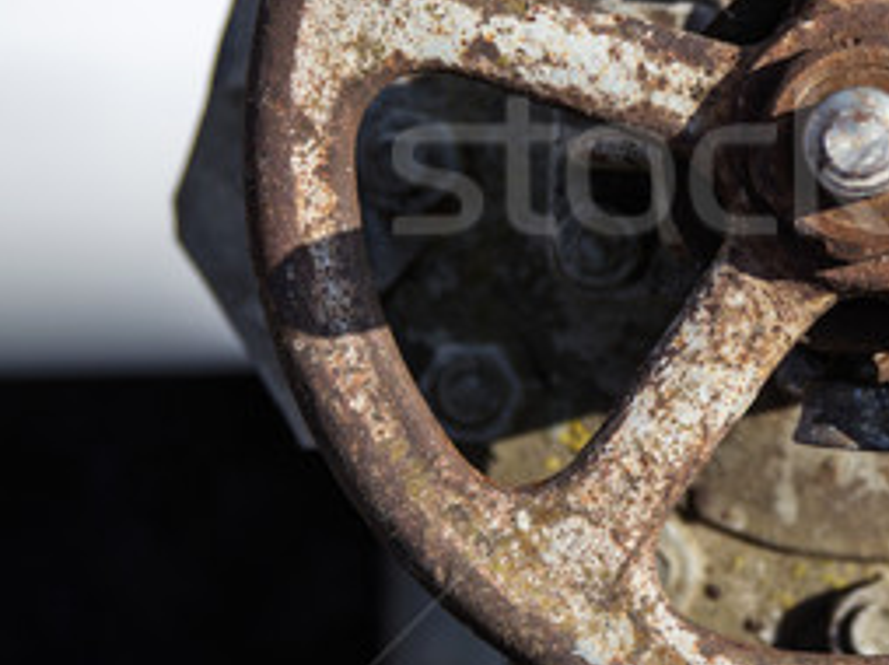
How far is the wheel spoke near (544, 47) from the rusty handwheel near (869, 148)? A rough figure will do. 92 millimeters
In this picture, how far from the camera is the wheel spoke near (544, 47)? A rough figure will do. 708 millimeters
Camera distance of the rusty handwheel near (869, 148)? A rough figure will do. 668 millimeters
